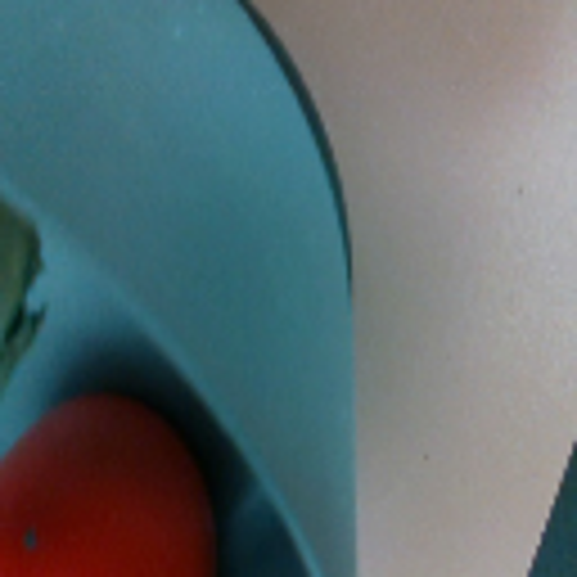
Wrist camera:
The red tomato at (92, 502) sits 0.086 m from the camera.
Straight-line distance, the spot at pixel (489, 552) to the red tomato at (92, 502): 0.089 m.
The depth of the spot at pixel (439, 60) is 0.083 m.
The range from the camera to the spot at pixel (552, 254) is 0.095 m.
The spot at pixel (489, 552) and the spot at pixel (534, 128) differ in depth, and the closer of them is the spot at pixel (534, 128).
Between the spot at pixel (534, 538) and the spot at pixel (493, 223), the lens is nearest to the spot at pixel (493, 223).
